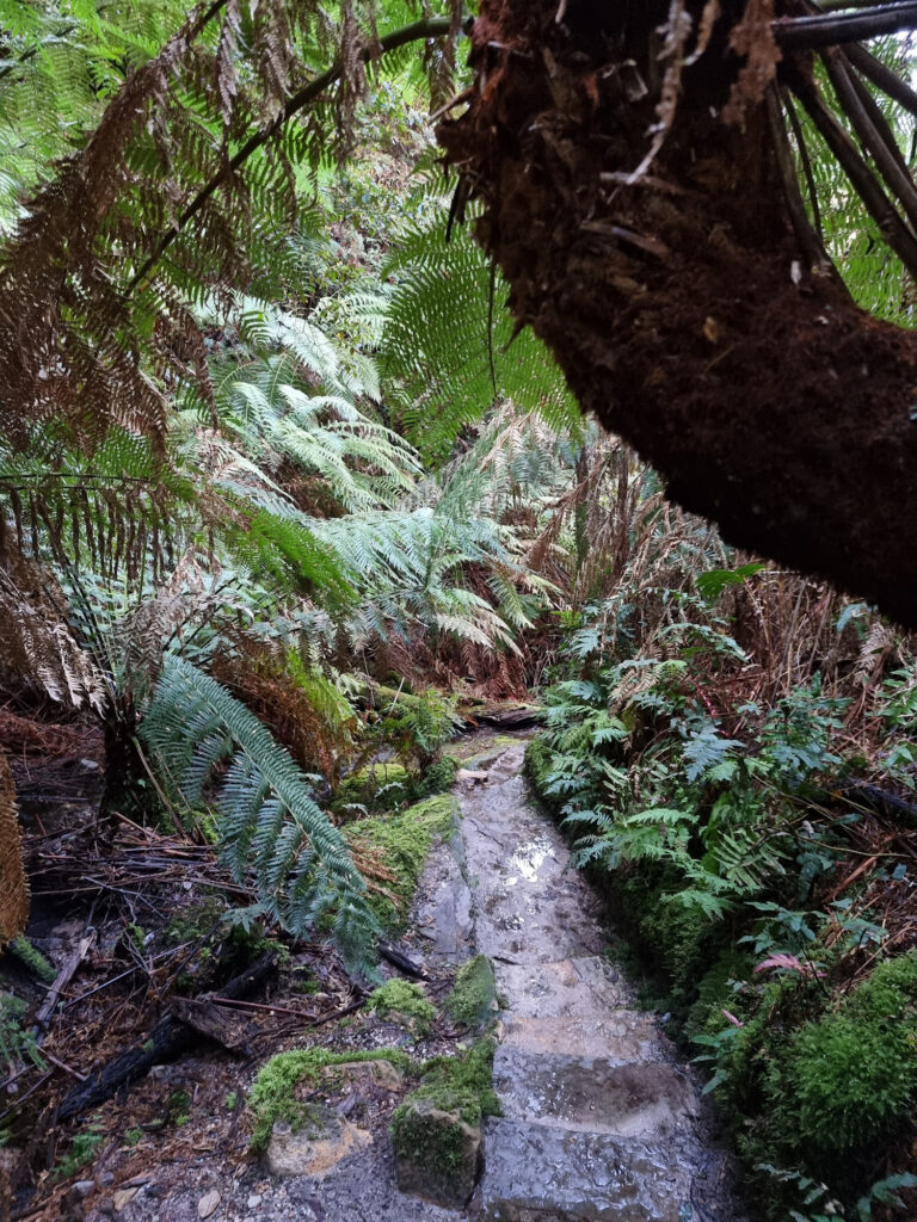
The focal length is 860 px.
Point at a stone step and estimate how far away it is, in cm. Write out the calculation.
Pixel: (592, 1093)
Opposite edges: (494, 1079), (695, 1106)
Size in pixels = sqrt((695 - 494)^2 + (1106 - 1079)^2) = 203 px
Actual size: about 58.8 cm
Distance = focal length * actual size / size in pixels = 860 * 58.8 / 203 = 249.1 cm
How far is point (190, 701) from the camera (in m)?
2.777
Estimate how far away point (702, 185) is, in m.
1.006
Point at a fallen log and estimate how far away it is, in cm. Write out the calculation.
Pixel: (153, 1048)
Opposite edges: (57, 1118), (275, 960)
Size in pixels = sqrt((275 - 57)^2 + (1118 - 960)^2) = 269 px
Actual size: about 75.0 cm
Distance = focal length * actual size / size in pixels = 860 * 75.0 / 269 = 239.8 cm
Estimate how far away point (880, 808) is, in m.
2.737
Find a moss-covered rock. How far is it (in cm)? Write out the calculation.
Pixel: (445, 1127)
Opposite edges: (423, 1197), (481, 1040)
Size in pixels = sqrt((481 - 423)^2 + (1197 - 1040)^2) = 167 px
Actual size: about 43.3 cm
Distance = focal length * actual size / size in pixels = 860 * 43.3 / 167 = 223.0 cm
